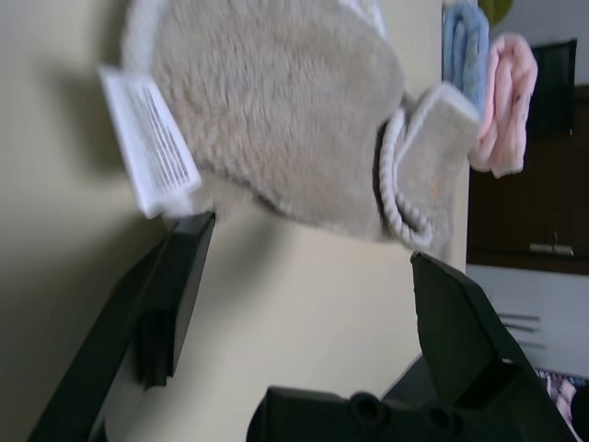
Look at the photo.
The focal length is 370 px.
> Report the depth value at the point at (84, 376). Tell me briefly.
The point at (84, 376) sits about 6.6 cm away.
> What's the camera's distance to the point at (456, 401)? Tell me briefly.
Looks like 9.3 cm.
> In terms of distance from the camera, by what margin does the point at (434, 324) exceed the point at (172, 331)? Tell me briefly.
My estimate is 2.7 cm.
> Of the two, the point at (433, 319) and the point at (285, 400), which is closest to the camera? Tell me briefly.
The point at (285, 400) is closer.
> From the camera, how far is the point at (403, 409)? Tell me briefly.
I'd estimate 6.6 cm.
